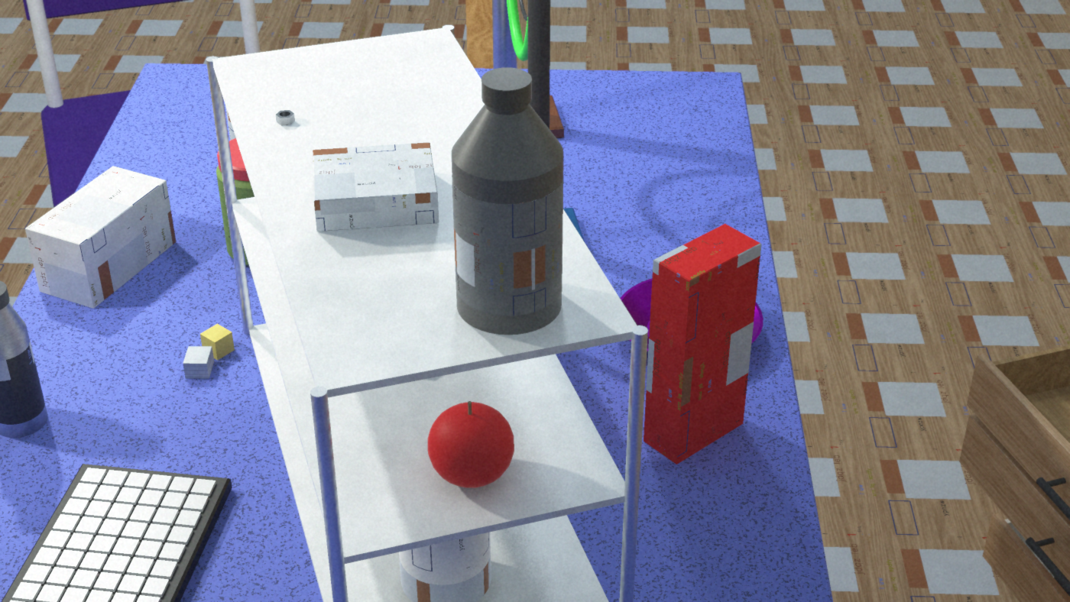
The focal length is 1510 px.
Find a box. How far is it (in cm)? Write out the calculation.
Location: (374, 186)
Edges: (313, 190), (436, 182)
Apparent size = √((436 - 313)² + (190 - 182)²) = 123 px
True size ≈ 8.6 cm
Depth = focal length × true size / apparent size = 1510 × 8.6 / 123 = 105.6 cm
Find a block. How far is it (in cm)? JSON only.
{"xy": [198, 362], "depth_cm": 138.0}
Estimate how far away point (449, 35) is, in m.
1.322
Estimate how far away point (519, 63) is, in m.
4.031
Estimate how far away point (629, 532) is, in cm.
106.0
